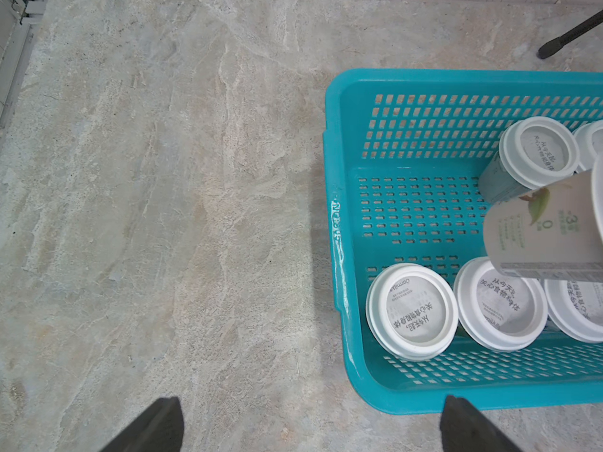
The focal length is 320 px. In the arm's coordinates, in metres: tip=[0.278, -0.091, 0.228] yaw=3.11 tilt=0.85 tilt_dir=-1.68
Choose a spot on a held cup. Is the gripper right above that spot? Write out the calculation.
Held cup: pixel (548, 234)
Going straight down, the gripper lands at: (294, 376)
Gap right in the picture ≈ 0.139 m
Gap up in the picture ≈ 0.074 m
Picture right, in the arm's axes = (cos(yaw), sin(yaw)) = (cos(3.11), sin(3.11)) = (-1.000, 0.032)
Picture up, in the arm's axes = (-sin(yaw), cos(yaw)) = (-0.032, -1.000)
Move = gap right × picture right + gap up × picture up = 0.139 × (-1.000, 0.032) + 0.074 × (-0.032, -1.000) = (-0.141, -0.070) m
Target = tip + move = (0.278, -0.091) + (-0.141, -0.070) = (0.137, -0.161) m
Length of the move = √((-0.141)² + (-0.070)²) = 0.157 m
Lined up (within 0.02 m)? 0.157 ≥ 0.02, so no
